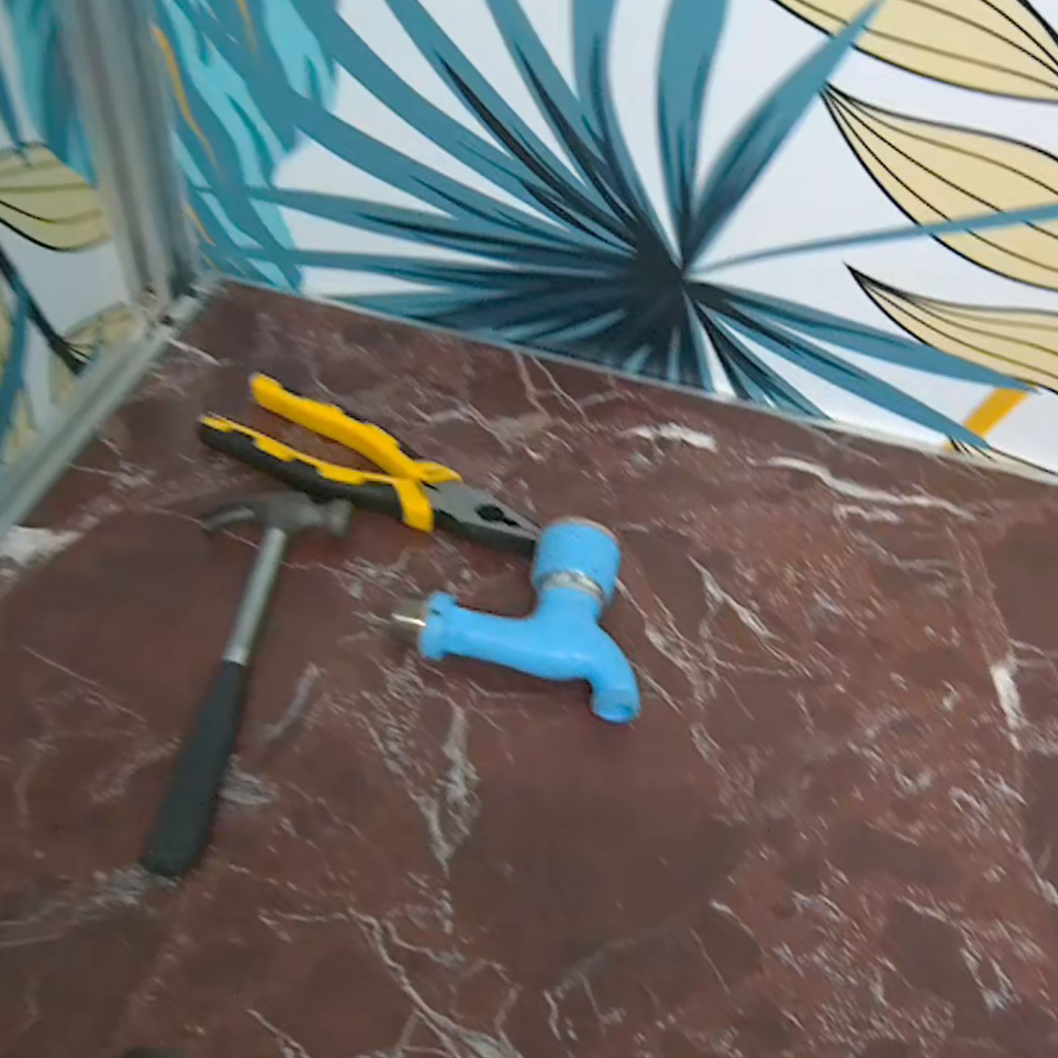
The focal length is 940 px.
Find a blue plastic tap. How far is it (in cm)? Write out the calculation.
Position in the image: (557, 645)
Opposite edges: (516, 668), (567, 519)
Apparent size = sqrt((567 - 516)^2 + (668 - 519)^2) = 157 px
True size: about 6.7 cm
Distance from the camera = focal length * true size / apparent size = 940 * 6.7 / 157 = 40.1 cm
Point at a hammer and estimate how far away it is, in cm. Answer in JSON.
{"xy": [288, 511], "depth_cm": 43.2}
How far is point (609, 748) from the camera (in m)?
0.397
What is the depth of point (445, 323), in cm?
59.4
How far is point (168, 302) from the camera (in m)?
0.571
